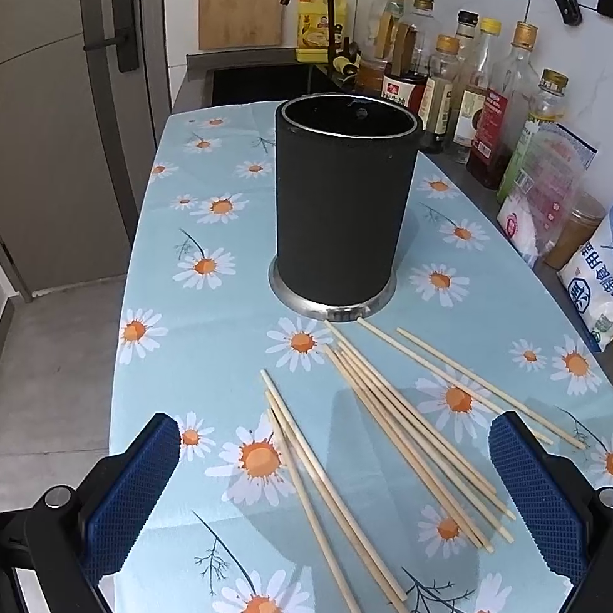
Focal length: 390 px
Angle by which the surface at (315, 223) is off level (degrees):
90
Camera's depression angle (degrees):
48
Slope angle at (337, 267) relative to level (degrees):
89
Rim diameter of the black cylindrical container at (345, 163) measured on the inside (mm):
100
